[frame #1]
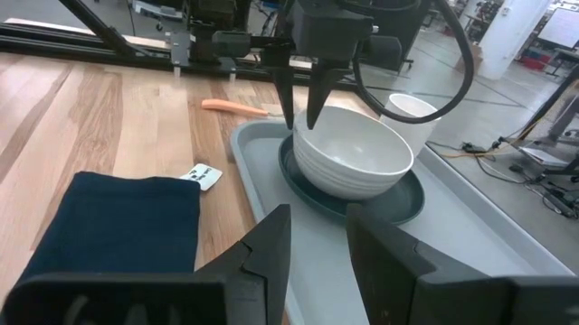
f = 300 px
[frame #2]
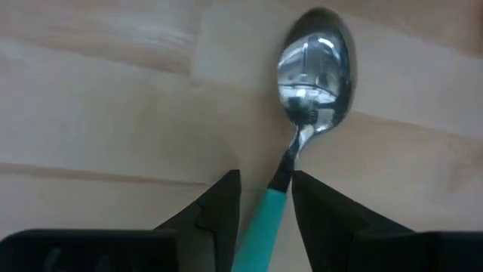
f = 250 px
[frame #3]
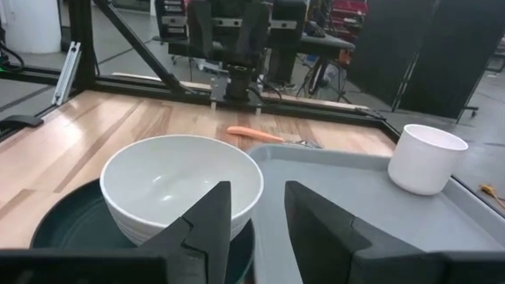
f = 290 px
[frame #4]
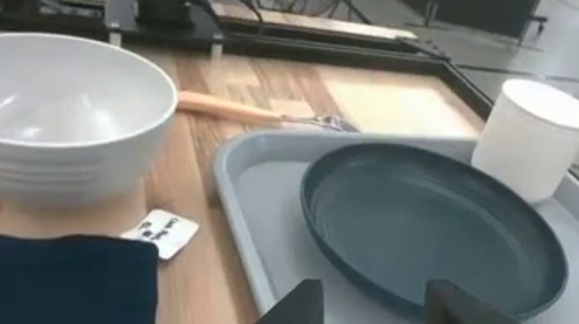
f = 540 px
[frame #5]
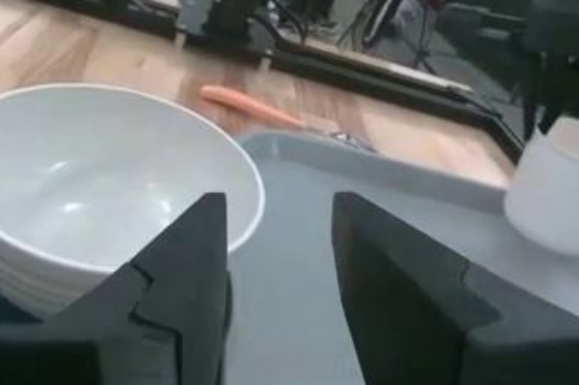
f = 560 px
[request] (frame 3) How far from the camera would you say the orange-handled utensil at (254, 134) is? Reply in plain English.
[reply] It's 0.554 metres away.
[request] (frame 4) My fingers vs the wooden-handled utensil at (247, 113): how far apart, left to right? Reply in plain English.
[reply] Around 0.081 metres to the left.
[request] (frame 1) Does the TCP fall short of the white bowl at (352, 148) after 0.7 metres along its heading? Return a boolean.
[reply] false
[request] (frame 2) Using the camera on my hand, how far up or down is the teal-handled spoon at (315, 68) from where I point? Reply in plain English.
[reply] Jog 0.048 metres up.
